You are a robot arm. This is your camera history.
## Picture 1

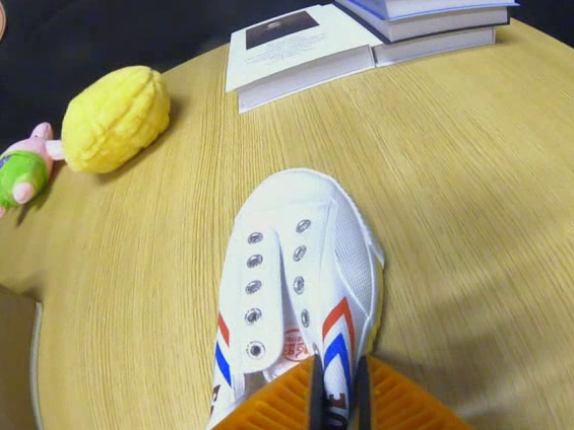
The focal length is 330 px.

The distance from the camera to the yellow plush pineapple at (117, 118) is 33.2 cm.
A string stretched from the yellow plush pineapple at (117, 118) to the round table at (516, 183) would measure 39.5 cm.
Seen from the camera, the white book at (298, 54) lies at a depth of 33.5 cm.
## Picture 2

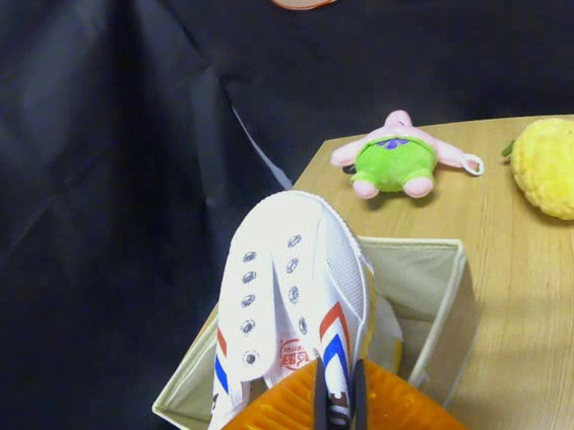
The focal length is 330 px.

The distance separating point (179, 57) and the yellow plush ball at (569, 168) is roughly 103.9 cm.
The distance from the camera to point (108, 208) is 78.4 cm.
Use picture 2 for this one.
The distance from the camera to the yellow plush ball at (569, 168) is 28.6 cm.
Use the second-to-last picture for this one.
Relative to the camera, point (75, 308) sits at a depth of 28.5 cm.
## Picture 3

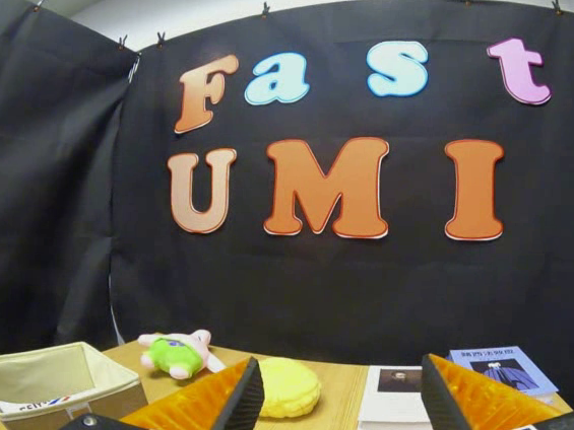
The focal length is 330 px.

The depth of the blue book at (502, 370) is 43.1 cm.
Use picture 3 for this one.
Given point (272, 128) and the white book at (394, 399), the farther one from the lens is point (272, 128).
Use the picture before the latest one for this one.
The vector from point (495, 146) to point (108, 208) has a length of 89.1 cm.
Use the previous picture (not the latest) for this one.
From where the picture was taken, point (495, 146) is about 50.9 cm away.
